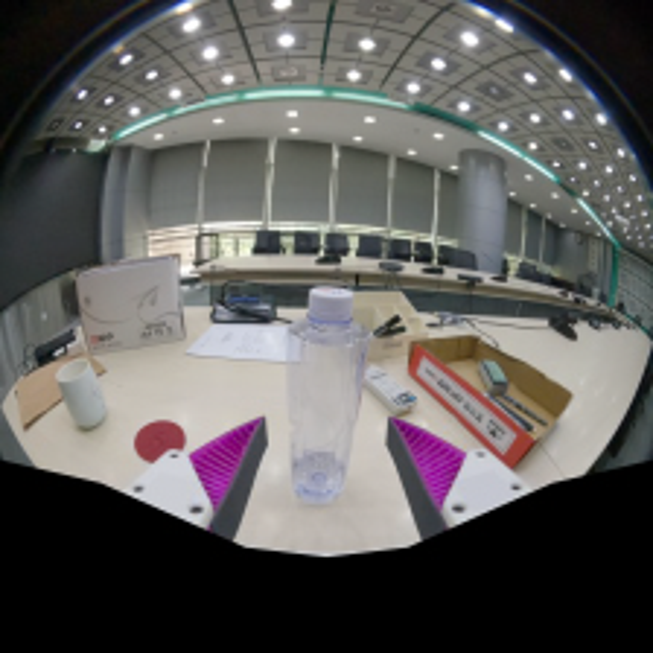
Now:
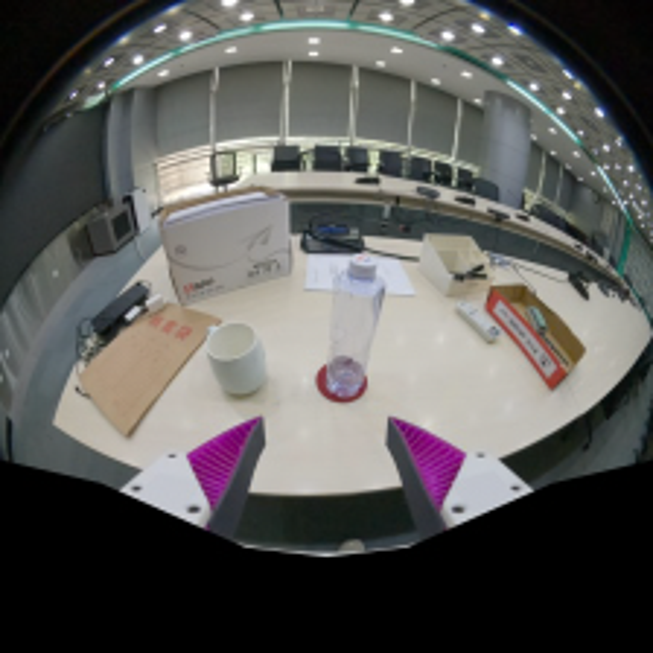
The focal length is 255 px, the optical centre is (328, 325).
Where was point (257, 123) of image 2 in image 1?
[242, 206]
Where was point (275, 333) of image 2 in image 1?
[134, 388]
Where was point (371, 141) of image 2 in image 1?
[351, 225]
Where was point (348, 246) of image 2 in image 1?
[257, 316]
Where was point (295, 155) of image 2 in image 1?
[276, 241]
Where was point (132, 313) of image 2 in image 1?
[59, 351]
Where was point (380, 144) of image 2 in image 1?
[360, 228]
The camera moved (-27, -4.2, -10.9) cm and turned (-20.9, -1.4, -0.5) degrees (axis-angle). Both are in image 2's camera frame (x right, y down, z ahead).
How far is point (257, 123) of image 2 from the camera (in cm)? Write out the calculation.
Match in image 1: (242, 206)
Lens distortion: too large to triangulate
Depth by eye ≈ 354.3 cm
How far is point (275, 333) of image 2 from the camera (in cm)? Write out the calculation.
Match in image 1: (134, 388)
Lens distortion: too large to triangulate
Depth by eye ≈ 52.5 cm
